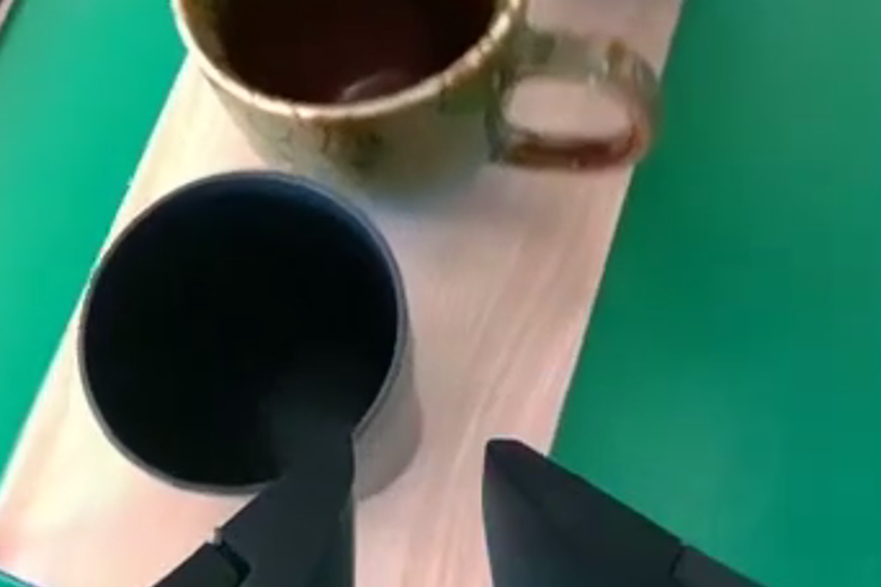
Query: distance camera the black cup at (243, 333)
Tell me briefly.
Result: 27.4 centimeters.
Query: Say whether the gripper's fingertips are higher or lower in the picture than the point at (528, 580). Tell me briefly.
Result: The gripper's fingertips are higher in the picture.
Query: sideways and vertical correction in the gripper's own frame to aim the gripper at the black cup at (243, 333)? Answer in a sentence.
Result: Shift 4.4 centimeters to the left and 4.0 centimeters down.
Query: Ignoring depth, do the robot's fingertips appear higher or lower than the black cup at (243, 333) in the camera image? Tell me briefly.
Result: In the camera image, the robot's fingertips appear lower than the black cup at (243, 333).
